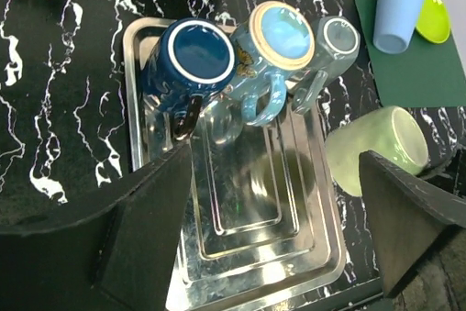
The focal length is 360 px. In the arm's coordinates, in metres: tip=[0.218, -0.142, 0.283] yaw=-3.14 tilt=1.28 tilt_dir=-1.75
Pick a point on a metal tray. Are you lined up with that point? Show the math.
Metal tray: pixel (263, 239)
Going straight down, the gripper lands at: (141, 208)
Error right in the picture ≈ 0.145 m
Error up in the picture ≈ -0.027 m
Picture right, in the arm's axes = (cos(yaw), sin(yaw)) = (cos(-3.14), sin(-3.14)) = (-1.000, -0.002)
Picture up, in the arm's axes = (-sin(yaw), cos(yaw)) = (0.002, -1.000)
Move = error right * picture right + error up * picture up = 0.145 * (-1.000, -0.002) + (-0.027) * (0.002, -1.000) = (-0.145, 0.027) m
New position = tip + move = (0.218, -0.142) + (-0.145, 0.027) = (0.073, -0.115) m
Distance to move = sqrt((-0.145)^2 + 0.027^2) = 0.147 m
Lined up (within 0.02 m)? 0.147 >= 0.02, so no
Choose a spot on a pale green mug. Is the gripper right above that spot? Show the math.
Pale green mug: pixel (387, 130)
Going straight down, the gripper lands at: (141, 208)
Error right in the picture ≈ 0.206 m
Error up in the picture ≈ 0.080 m
Picture right, in the arm's axes = (cos(yaw), sin(yaw)) = (cos(-3.14), sin(-3.14)) = (-1.000, -0.002)
Picture up, in the arm's axes = (-sin(yaw), cos(yaw)) = (0.002, -1.000)
Move = error right * picture right + error up * picture up = 0.206 * (-1.000, -0.002) + 0.080 * (0.002, -1.000) = (-0.206, -0.080) m
New position = tip + move = (0.218, -0.142) + (-0.206, -0.080) = (0.012, -0.222) m
Distance to move = sqrt((-0.206)^2 + (-0.080)^2) = 0.221 m
Lined up (within 0.02 m)? 0.221 >= 0.02, so no
